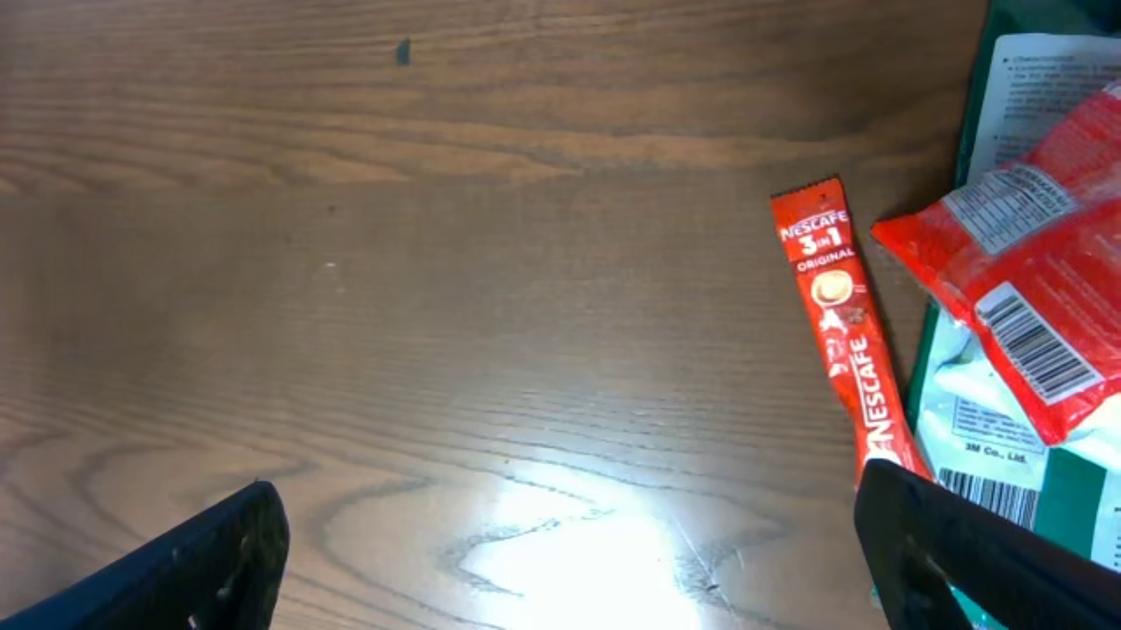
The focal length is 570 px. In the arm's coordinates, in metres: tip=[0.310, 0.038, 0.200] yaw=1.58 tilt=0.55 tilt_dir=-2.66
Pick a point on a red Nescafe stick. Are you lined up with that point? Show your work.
Red Nescafe stick: pixel (841, 324)
Where the gripper would land: (666, 400)
Error right in the picture ~ 0.082 m
Error up in the picture ~ 0.039 m
Picture right, in the arm's axes = (cos(yaw), sin(yaw)) = (cos(1.58), sin(1.58)) = (-0.009, 1.000)
Picture up, in the arm's axes = (-sin(yaw), cos(yaw)) = (-1.000, -0.009)
Move = error right * picture right + error up * picture up = 0.082 * (-0.009, 1.000) + 0.039 * (-1.000, -0.009) = (-0.040, 0.082) m
Target = tip + move = (0.310, 0.038) + (-0.040, 0.082) = (0.270, 0.120) m
Distance to move = sqrt((-0.040)**2 + 0.082**2) = 0.091 m
Lined up (within 0.02 m)? 0.091 >= 0.02, so no
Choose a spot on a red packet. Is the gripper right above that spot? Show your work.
Red packet: pixel (1027, 287)
Where the gripper would land: (666, 400)
Error right in the picture ~ 0.136 m
Error up in the picture ~ 0.051 m
Picture right, in the arm's axes = (cos(yaw), sin(yaw)) = (cos(1.58), sin(1.58)) = (-0.009, 1.000)
Picture up, in the arm's axes = (-sin(yaw), cos(yaw)) = (-1.000, -0.009)
Move = error right * picture right + error up * picture up = 0.136 * (-0.009, 1.000) + 0.051 * (-1.000, -0.009) = (-0.052, 0.136) m
Target = tip + move = (0.310, 0.038) + (-0.052, 0.136) = (0.258, 0.174) m
Distance to move = sqrt((-0.052)**2 + 0.136**2) = 0.146 m
Lined up (within 0.02 m)? 0.146 >= 0.02, so no
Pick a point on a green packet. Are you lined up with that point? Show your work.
Green packet: pixel (1015, 88)
Where the gripper would land: (666, 400)
Error right in the picture ~ 0.155 m
Error up in the picture ~ 0.144 m
Picture right, in the arm's axes = (cos(yaw), sin(yaw)) = (cos(1.58), sin(1.58)) = (-0.009, 1.000)
Picture up, in the arm's axes = (-sin(yaw), cos(yaw)) = (-1.000, -0.009)
Move = error right * picture right + error up * picture up = 0.155 * (-0.009, 1.000) + 0.144 * (-1.000, -0.009) = (-0.145, 0.154) m
Target = tip + move = (0.310, 0.038) + (-0.145, 0.154) = (0.165, 0.192) m
Distance to move = sqrt((-0.145)**2 + 0.154**2) = 0.212 m
Lined up (within 0.02 m)? 0.212 >= 0.02, so no
